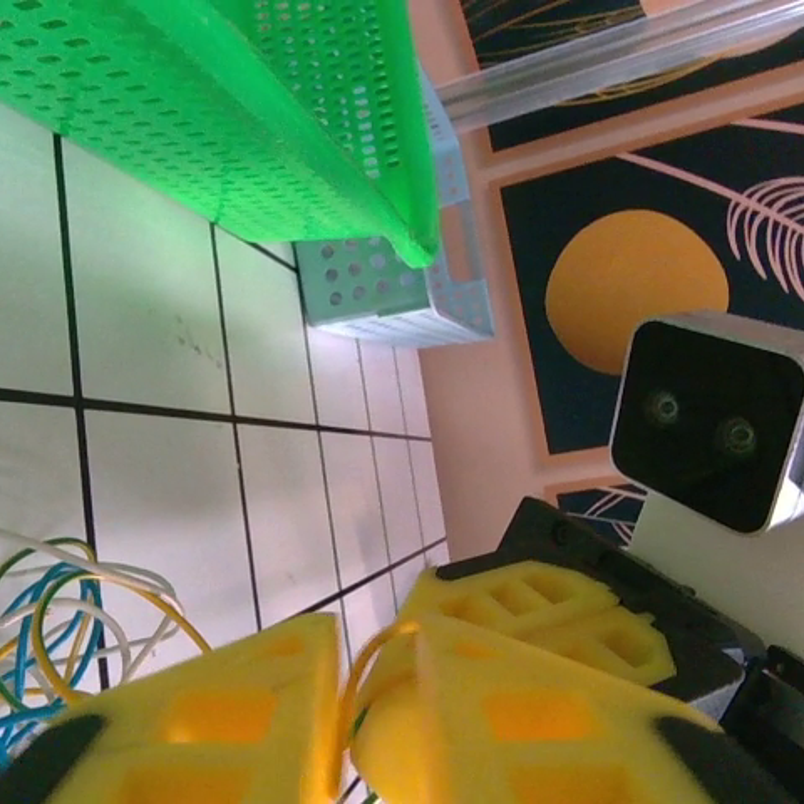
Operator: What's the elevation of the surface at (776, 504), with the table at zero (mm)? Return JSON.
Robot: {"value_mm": 190}
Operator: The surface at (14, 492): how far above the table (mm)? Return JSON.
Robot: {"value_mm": 0}
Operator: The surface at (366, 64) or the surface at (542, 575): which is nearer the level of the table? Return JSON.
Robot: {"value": "surface at (366, 64)"}
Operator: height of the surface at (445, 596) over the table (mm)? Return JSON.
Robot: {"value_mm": 123}
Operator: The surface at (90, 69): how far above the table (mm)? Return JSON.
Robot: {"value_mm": 49}
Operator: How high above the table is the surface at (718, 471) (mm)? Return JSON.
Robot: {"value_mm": 181}
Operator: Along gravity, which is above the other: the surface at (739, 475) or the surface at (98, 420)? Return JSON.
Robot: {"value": "surface at (739, 475)"}
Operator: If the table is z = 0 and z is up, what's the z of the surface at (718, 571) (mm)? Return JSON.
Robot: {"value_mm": 179}
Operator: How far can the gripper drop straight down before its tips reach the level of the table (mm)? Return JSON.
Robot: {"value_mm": 123}
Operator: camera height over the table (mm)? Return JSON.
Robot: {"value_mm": 157}
